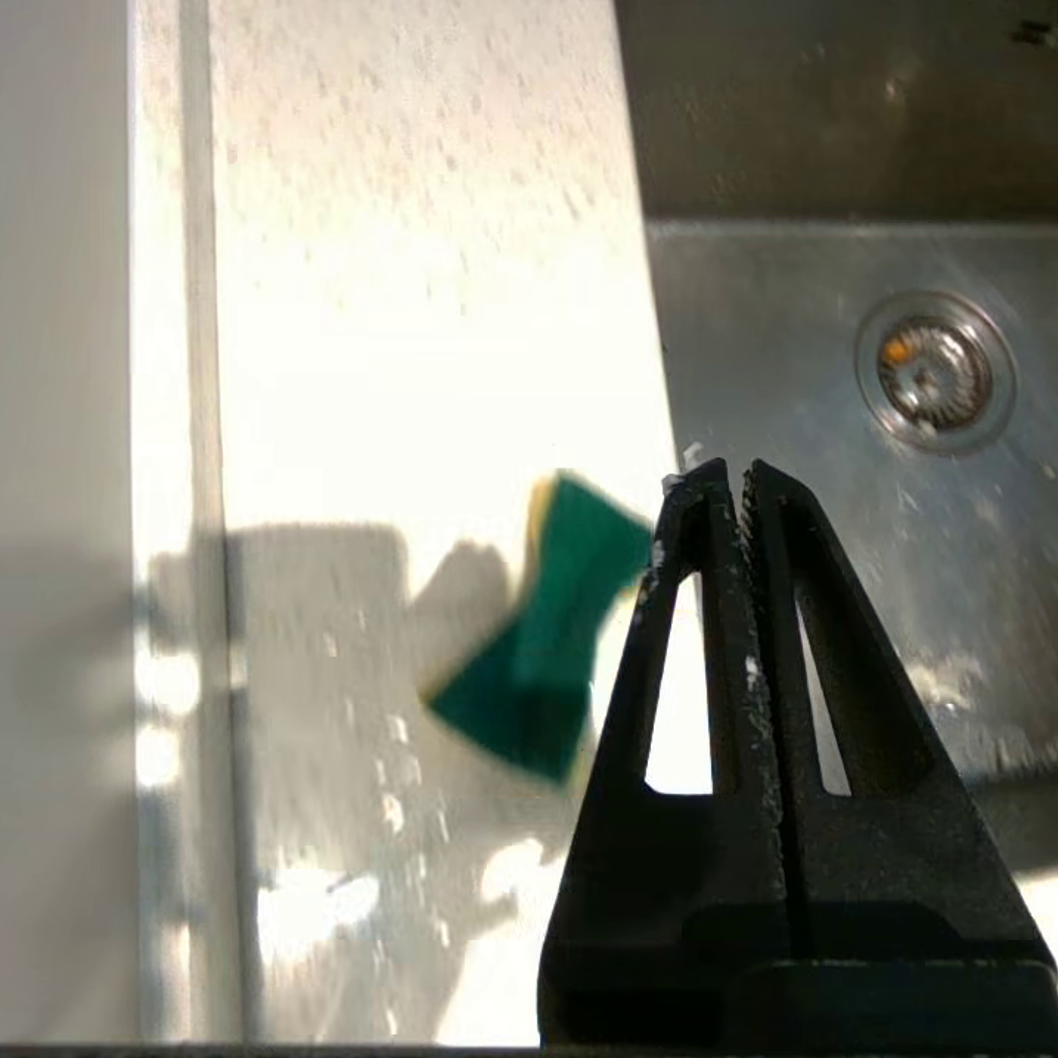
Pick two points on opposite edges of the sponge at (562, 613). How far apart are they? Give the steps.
True size ≈ 9.0 cm
Edges: (490, 753), (619, 504)
Apparent size = √((619 - 490)² + (753 - 504)²) = 280 px
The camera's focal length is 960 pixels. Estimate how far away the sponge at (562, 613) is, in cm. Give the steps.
Depth = focal length × true size / apparent size = 960 × 9.0 / 280 = 30.9 cm
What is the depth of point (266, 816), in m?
0.27
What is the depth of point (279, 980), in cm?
26.2
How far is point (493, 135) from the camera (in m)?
0.36
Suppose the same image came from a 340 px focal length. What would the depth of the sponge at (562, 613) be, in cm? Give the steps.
Depth = focal length × true size / apparent size = 340 × 9.0 / 280 = 10.9 cm
